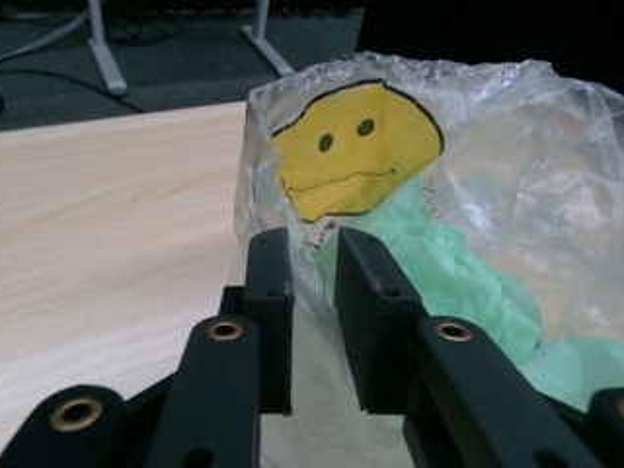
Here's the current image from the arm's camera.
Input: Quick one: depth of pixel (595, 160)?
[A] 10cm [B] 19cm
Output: [B] 19cm
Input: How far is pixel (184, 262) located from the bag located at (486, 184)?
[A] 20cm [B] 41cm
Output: [A] 20cm
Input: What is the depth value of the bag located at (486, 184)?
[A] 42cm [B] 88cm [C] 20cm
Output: [C] 20cm
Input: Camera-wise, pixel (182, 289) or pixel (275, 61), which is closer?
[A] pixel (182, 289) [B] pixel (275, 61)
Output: [A] pixel (182, 289)
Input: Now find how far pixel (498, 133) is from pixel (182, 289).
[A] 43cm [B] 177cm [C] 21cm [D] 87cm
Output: [C] 21cm
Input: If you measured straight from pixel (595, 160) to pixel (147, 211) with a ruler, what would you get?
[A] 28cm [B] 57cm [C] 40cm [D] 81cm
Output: [A] 28cm
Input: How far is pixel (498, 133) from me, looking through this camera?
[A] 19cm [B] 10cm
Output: [A] 19cm
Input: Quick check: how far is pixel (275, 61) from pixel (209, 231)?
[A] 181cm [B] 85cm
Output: [A] 181cm
